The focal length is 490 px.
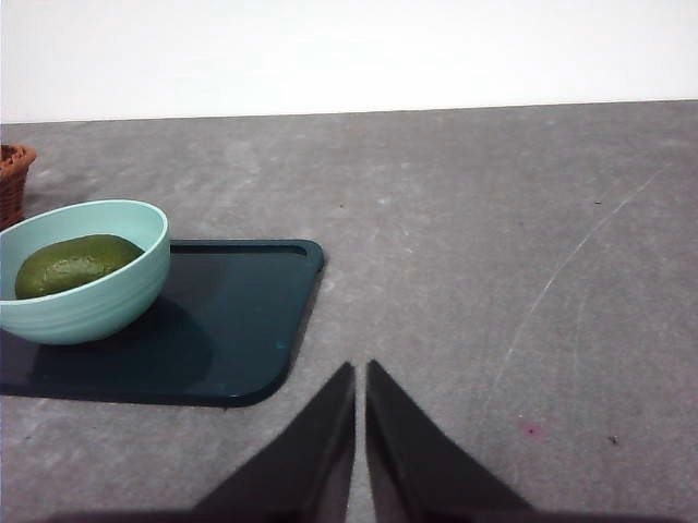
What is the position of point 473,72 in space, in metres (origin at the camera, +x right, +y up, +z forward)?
(0.153, 0.248, 0.650)

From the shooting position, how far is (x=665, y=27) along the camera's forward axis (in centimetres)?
59.6

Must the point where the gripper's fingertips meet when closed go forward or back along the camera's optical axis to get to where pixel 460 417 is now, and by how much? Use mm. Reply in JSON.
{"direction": "forward", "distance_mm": 128}

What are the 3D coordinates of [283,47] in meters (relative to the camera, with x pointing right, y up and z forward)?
(-0.100, 0.285, 0.660)

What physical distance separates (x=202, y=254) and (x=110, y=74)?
1.518 ft

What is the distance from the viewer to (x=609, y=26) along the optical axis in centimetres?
60.4

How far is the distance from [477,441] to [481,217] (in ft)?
0.74

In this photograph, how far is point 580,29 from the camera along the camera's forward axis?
60.9 cm

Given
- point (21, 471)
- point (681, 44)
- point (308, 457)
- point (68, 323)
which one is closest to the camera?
point (308, 457)

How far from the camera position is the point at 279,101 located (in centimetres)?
70.1

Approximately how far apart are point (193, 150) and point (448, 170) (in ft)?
1.04

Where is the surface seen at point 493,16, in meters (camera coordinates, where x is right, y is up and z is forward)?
(0.168, 0.302, 0.613)

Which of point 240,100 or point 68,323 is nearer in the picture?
point 68,323

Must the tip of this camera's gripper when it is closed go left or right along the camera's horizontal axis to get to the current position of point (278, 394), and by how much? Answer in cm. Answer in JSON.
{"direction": "left", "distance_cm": 4.5}

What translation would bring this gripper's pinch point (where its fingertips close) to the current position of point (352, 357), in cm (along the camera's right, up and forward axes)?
(-0.4, -2.9, 16.9)

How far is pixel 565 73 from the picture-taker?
639mm

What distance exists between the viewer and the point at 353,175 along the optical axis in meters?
0.52

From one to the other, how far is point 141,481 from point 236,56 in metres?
0.59

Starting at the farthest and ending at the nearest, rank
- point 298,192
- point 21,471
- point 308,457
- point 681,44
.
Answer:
point 681,44
point 298,192
point 21,471
point 308,457

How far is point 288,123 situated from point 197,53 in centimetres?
15.6

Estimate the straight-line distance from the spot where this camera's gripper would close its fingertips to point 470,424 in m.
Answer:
0.15

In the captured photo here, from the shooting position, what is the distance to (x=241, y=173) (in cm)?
53.8

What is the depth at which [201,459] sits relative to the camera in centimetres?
24.2

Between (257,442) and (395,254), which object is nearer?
(257,442)

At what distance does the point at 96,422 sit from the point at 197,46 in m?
0.56

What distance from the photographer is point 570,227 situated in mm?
398

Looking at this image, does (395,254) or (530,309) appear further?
(395,254)
